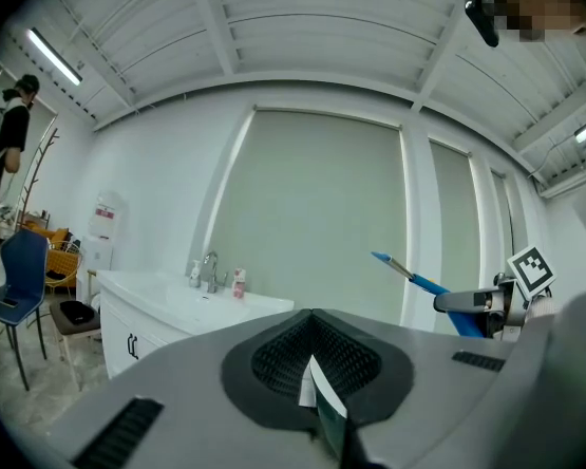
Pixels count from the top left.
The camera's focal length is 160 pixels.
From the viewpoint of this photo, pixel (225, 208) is 1.26m away.
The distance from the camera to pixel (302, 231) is 1.16m.
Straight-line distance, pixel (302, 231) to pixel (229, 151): 0.96m.
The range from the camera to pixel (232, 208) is 1.25m.
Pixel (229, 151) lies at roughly 1.29m from the camera.
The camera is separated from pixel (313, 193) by 1.21m.
